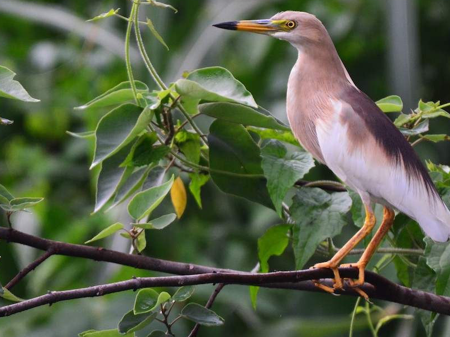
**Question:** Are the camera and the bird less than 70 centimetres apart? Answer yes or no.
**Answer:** no

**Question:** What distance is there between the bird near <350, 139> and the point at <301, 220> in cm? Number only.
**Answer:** 10.4

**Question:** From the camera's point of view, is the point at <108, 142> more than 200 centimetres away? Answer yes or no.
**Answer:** no

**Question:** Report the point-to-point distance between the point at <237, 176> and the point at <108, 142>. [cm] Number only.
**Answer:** 14.1

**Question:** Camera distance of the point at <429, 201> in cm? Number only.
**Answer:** 95.2

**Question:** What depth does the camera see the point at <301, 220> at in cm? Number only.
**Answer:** 96.7

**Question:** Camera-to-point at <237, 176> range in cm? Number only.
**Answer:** 100.0

